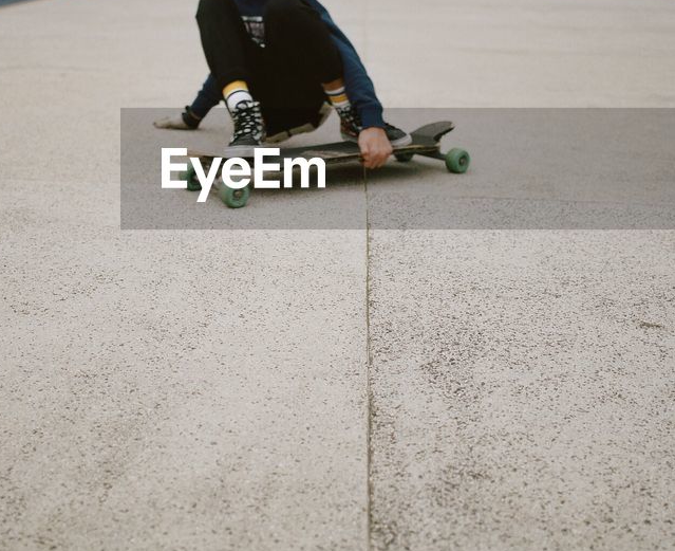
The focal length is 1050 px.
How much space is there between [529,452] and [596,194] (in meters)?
2.28

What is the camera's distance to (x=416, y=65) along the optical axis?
25.7 ft

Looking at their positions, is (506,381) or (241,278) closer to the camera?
(506,381)

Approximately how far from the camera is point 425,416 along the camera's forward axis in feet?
7.38

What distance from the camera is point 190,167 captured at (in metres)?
4.09

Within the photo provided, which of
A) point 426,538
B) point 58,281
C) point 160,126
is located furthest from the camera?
point 160,126

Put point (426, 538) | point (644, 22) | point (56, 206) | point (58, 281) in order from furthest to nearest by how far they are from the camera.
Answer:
point (644, 22)
point (56, 206)
point (58, 281)
point (426, 538)

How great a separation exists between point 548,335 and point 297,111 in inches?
79.0

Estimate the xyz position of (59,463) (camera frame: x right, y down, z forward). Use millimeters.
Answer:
(-526, 352, 2026)

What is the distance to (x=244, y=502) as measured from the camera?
1.90 m

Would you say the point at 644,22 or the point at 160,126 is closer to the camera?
the point at 160,126

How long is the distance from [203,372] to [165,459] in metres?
0.42

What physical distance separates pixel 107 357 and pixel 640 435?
1221 millimetres

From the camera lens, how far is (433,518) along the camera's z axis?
1861mm

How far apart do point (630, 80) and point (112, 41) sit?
14.4 ft

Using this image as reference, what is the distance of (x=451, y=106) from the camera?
611 cm

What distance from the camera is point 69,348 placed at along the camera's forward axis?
2585 mm

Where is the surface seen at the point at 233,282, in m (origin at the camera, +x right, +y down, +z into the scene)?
(-0.30, 0.02, 3.07)

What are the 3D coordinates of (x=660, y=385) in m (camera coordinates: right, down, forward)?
(0.73, 0.24, 2.42)

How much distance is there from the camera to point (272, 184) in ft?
13.7

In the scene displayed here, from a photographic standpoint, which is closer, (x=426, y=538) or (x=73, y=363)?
(x=426, y=538)

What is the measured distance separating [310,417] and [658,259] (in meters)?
1.59

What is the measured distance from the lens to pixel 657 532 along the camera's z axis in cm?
184
